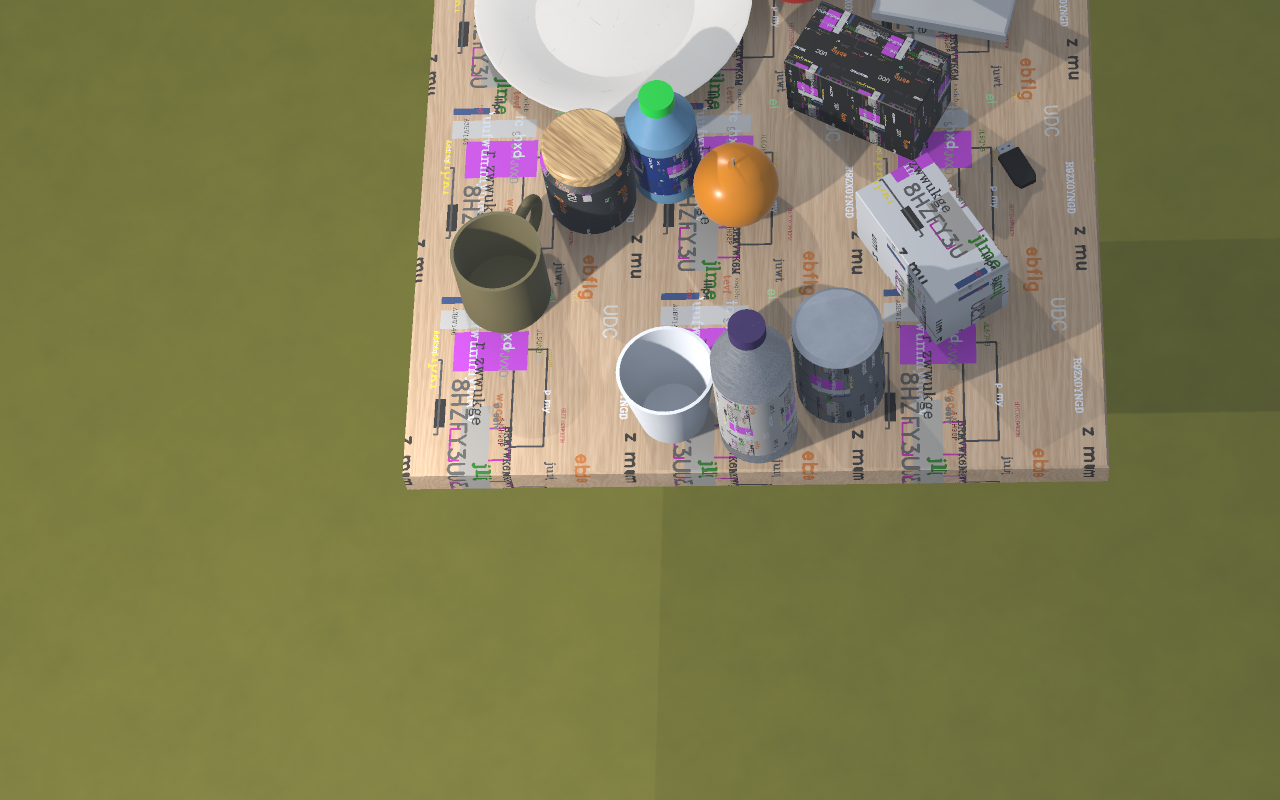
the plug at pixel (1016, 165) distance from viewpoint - 2.65m
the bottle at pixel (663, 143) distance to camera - 2.59m
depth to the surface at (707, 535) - 3.33m
